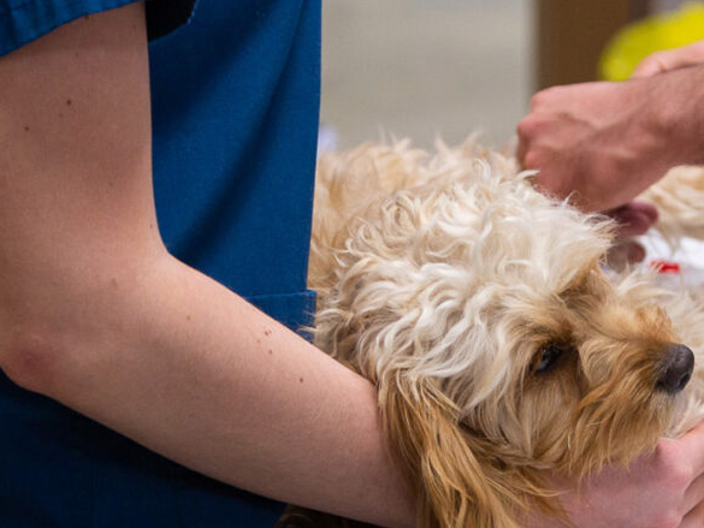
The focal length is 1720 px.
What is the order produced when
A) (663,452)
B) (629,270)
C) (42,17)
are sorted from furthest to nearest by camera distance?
(629,270) → (663,452) → (42,17)

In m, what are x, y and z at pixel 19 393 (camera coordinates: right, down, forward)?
(-0.19, 0.08, 1.03)

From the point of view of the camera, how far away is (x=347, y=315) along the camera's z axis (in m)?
1.33

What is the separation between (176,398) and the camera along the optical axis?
3.21 feet

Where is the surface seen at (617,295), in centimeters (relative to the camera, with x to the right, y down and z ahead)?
(21, 2, 138)

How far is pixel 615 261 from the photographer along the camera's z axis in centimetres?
155

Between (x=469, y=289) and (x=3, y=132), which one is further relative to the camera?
(x=469, y=289)

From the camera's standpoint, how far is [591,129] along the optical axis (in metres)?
1.51

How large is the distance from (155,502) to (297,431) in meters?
0.10

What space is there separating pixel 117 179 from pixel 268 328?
149 millimetres

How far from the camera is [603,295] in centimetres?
137

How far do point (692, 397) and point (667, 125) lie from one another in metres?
0.24

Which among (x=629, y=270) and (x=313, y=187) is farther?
(x=629, y=270)

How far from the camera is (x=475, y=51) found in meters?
7.57

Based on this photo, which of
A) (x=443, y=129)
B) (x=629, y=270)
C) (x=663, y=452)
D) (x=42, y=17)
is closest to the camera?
(x=42, y=17)

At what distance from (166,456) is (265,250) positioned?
5.8 inches

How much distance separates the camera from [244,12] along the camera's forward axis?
1.05 metres

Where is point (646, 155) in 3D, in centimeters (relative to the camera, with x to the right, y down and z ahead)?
(25, -9, 148)

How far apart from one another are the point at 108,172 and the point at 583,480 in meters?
0.47

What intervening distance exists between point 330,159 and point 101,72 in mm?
715

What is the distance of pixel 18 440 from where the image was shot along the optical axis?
3.41 ft

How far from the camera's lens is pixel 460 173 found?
58.5 inches

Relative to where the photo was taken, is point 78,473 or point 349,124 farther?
point 349,124
